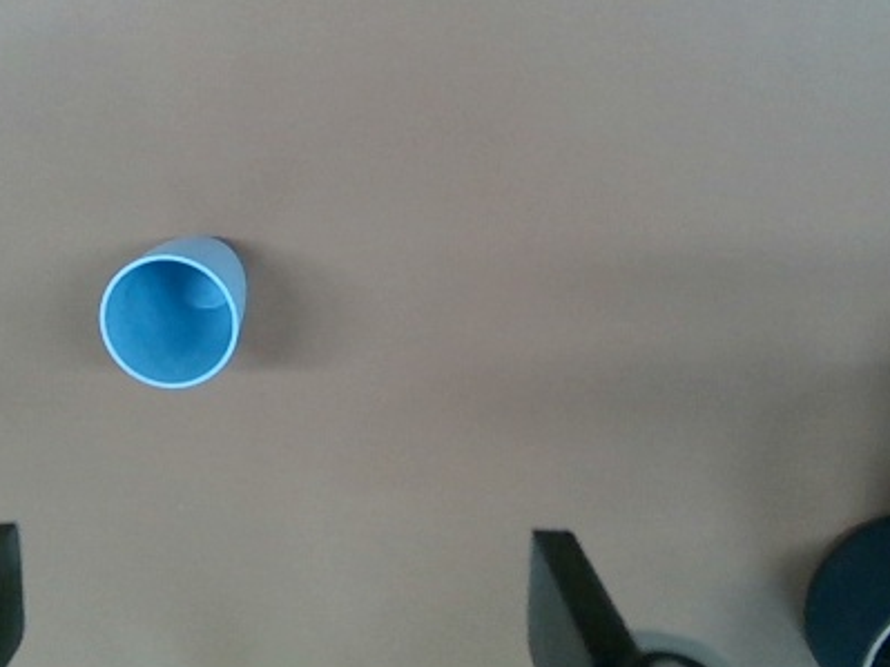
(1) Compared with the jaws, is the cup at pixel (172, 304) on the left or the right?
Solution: Left.
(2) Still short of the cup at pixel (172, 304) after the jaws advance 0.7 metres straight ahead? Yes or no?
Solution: No.
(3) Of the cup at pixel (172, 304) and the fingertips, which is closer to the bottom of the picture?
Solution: The fingertips.
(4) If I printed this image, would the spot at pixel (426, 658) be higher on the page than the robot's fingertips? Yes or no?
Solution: No.
